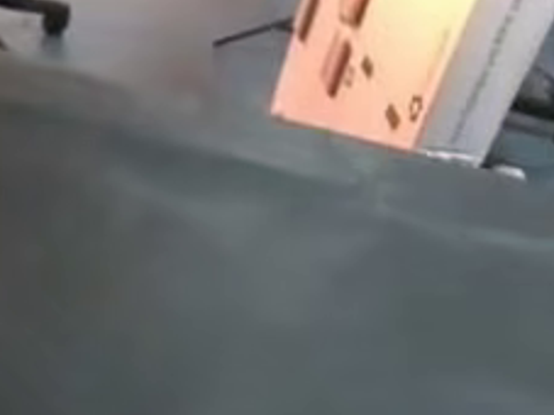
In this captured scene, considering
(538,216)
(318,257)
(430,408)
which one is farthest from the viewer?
(538,216)

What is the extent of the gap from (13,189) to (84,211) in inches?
1.07

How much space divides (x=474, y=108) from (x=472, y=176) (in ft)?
2.398

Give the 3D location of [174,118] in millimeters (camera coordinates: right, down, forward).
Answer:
(-47, -39, 362)

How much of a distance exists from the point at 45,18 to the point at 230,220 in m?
1.864

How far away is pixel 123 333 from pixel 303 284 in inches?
3.02

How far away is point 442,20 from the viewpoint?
1.092 meters

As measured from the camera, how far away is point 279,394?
10.13 inches

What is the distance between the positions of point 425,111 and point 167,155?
815mm

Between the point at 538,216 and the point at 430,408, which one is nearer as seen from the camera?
the point at 430,408

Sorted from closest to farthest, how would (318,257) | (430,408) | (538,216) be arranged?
(430,408), (318,257), (538,216)

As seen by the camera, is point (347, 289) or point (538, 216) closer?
point (347, 289)

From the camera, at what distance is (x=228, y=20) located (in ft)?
8.018

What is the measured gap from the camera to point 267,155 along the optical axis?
1.185ft

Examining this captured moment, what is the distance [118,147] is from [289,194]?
0.074 meters

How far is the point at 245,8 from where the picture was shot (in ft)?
8.338

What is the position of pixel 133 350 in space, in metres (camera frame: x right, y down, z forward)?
(-0.046, 0.046, 0.252)

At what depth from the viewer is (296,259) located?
0.312m

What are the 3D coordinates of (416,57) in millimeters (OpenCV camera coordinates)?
(194, -209, 1162)

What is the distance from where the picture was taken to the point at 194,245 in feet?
0.989

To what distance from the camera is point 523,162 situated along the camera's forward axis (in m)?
2.245

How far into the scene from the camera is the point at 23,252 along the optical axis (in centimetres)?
27.1
